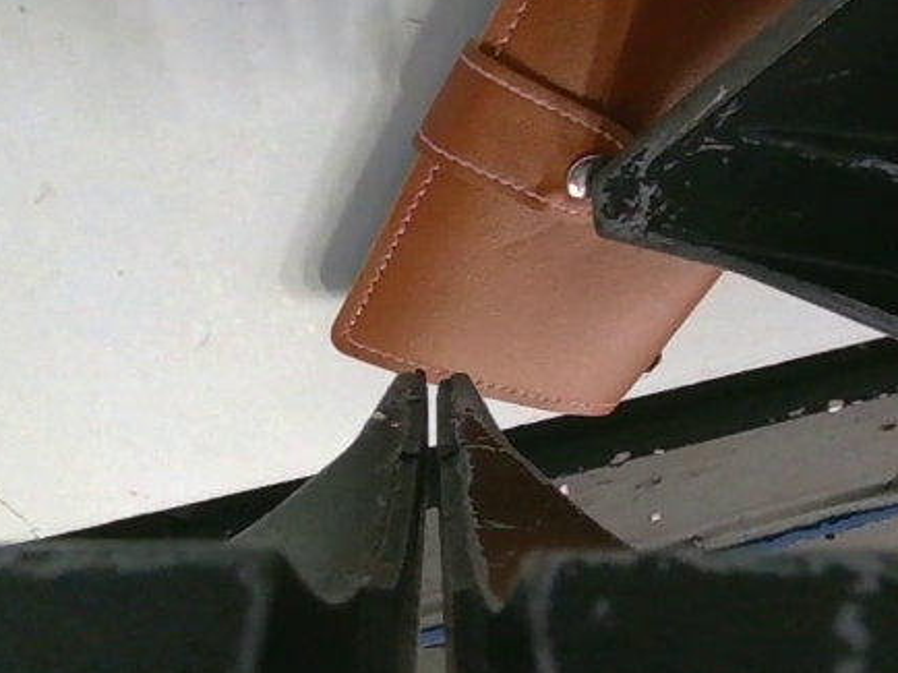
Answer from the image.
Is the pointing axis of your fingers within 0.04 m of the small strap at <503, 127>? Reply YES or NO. YES.
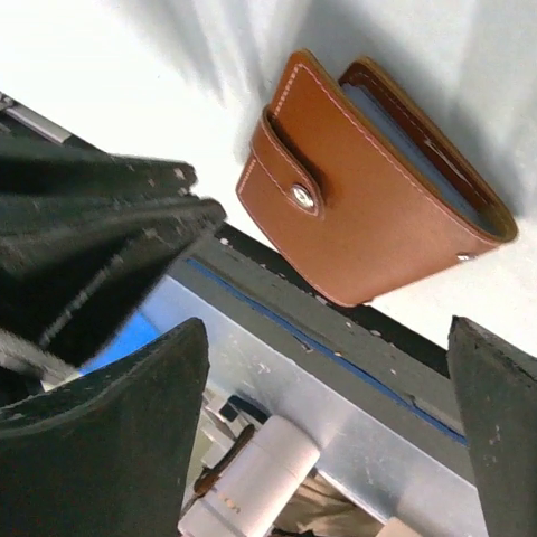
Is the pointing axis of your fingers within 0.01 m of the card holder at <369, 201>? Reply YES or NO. NO.
